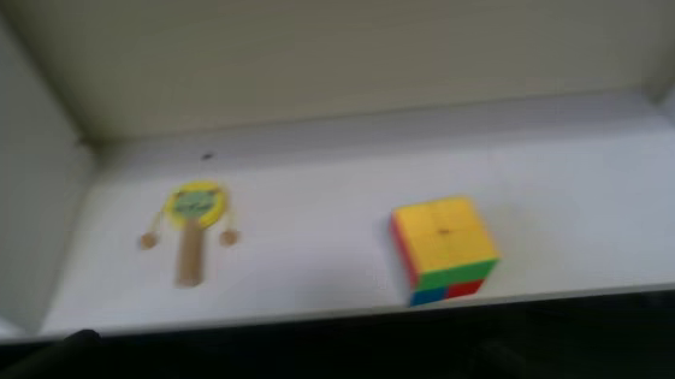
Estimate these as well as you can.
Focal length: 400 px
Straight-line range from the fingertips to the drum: 236 millimetres.
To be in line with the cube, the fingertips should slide 89 millimetres right.
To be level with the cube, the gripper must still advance 130 millimetres.
